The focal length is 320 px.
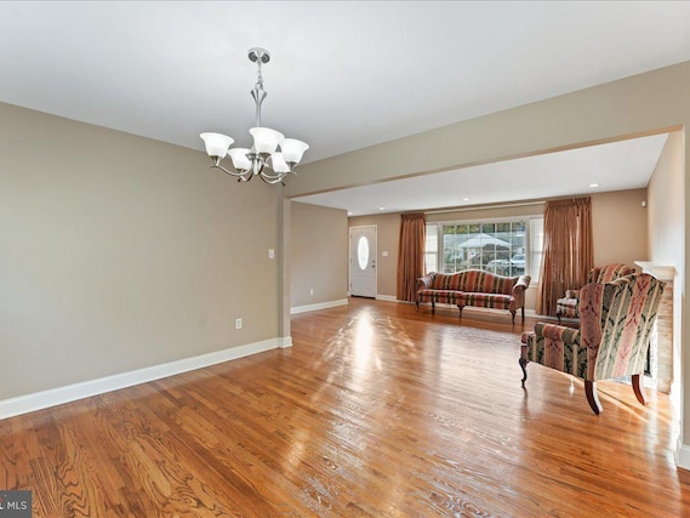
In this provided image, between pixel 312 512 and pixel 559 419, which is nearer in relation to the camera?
pixel 312 512

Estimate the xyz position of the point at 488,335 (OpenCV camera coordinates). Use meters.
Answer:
(2.26, 1.21, 5.15)

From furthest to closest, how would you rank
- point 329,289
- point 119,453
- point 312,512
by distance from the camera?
point 329,289, point 119,453, point 312,512

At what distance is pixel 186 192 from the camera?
3.51 m

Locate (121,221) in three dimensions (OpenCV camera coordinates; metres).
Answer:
(-2.18, -0.37, 3.06)

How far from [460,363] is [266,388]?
2250 millimetres

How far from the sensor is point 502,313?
699cm

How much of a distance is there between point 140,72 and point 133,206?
1.50 metres

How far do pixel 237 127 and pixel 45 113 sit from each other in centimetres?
156

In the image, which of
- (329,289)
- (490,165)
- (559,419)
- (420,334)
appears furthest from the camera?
(329,289)

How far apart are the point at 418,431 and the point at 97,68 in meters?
3.28

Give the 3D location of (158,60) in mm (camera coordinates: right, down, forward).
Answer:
(-1148, -1220, 1935)

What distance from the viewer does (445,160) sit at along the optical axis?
2935 mm

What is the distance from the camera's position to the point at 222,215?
3829mm

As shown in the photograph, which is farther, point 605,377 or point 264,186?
point 264,186

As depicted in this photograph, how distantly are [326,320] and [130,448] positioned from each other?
4.21 metres

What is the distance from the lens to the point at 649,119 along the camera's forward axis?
82.3 inches

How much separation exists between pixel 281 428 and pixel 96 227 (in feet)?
8.09

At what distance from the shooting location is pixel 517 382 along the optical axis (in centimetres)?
327

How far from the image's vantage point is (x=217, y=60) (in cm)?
194

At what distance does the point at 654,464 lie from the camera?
6.68 ft

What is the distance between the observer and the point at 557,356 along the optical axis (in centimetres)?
290

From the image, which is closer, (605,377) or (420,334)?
(605,377)
